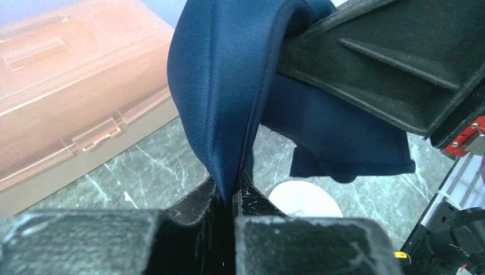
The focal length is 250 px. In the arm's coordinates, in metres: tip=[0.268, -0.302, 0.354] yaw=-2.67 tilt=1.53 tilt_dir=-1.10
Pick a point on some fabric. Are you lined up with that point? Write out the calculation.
Fabric: pixel (231, 31)
Where the gripper would land, going straight down: (231, 168)
Gap right in the picture ≈ -0.006 m
Gap up in the picture ≈ 0.020 m
Picture right, in the arm's axes = (cos(yaw), sin(yaw)) = (cos(-2.67), sin(-2.67)) = (-0.891, -0.454)
Picture up, in the arm's axes = (-sin(yaw), cos(yaw)) = (0.454, -0.891)
Move = gap right × picture right + gap up × picture up = -0.006 × (-0.891, -0.454) + 0.020 × (0.454, -0.891) = (0.014, -0.015) m
Goal = tip + move = (0.268, -0.302) + (0.014, -0.015) = (0.282, -0.317) m
Length of the move = √(0.014² + (-0.015)²) = 0.021 m
Lined up (within 0.02 m)? 0.021 ≥ 0.02, so no
